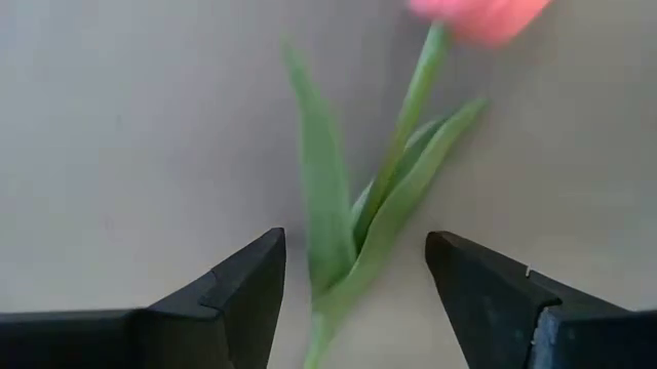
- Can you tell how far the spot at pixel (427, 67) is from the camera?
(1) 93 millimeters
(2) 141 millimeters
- 1
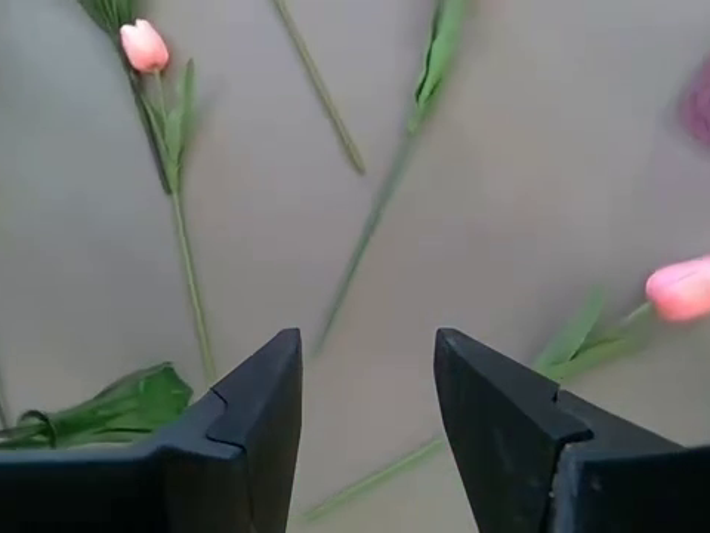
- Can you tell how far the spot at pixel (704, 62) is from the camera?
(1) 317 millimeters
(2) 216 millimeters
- 1
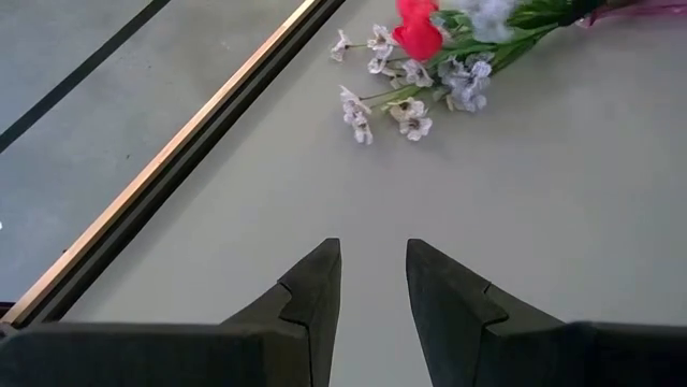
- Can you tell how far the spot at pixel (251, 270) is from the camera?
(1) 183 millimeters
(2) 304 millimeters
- 2
